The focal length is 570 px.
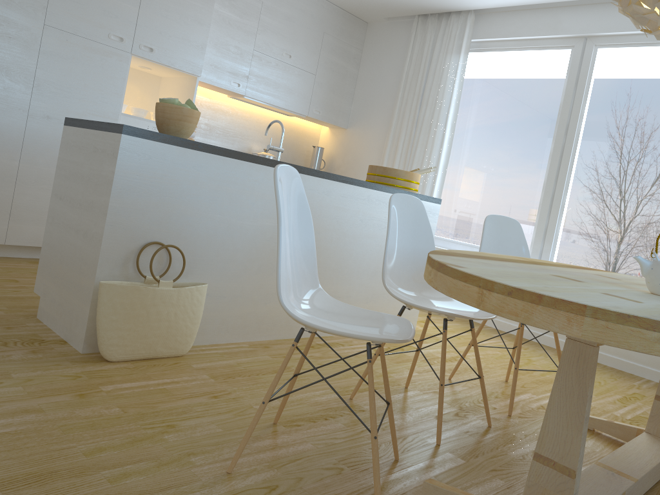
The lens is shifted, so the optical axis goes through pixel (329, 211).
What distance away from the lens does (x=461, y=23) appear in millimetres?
5244

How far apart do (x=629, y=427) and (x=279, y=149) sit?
2.08 m

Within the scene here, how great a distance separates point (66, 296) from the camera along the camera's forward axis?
248 cm

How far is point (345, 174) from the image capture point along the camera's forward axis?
20.0 ft

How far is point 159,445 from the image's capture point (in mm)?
1704

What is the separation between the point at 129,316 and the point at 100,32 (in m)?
2.46

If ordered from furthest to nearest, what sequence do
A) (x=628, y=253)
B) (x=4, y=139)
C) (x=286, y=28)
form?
(x=286, y=28) > (x=628, y=253) > (x=4, y=139)

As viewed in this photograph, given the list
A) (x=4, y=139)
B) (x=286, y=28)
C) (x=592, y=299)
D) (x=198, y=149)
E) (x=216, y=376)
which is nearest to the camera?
(x=592, y=299)

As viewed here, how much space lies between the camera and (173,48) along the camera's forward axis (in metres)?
4.34

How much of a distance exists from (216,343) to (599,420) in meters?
1.83

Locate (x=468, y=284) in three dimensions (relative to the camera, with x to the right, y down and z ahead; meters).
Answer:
(0.30, 0.16, 1.23)

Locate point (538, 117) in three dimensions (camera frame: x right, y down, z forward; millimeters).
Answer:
(1753, -789, 4797)

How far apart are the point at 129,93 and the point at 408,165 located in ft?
8.40

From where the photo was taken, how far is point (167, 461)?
1.62m

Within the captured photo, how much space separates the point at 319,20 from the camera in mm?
5608

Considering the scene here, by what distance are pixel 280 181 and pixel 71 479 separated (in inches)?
37.7

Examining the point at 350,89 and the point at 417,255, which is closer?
the point at 417,255

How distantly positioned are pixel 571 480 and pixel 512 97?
402 centimetres

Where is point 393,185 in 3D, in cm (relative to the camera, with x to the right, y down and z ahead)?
(43, -18, 386)

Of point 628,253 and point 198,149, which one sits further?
point 628,253

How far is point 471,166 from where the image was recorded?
518cm

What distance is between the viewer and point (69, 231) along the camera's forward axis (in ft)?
8.30

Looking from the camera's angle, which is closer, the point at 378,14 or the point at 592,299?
the point at 592,299
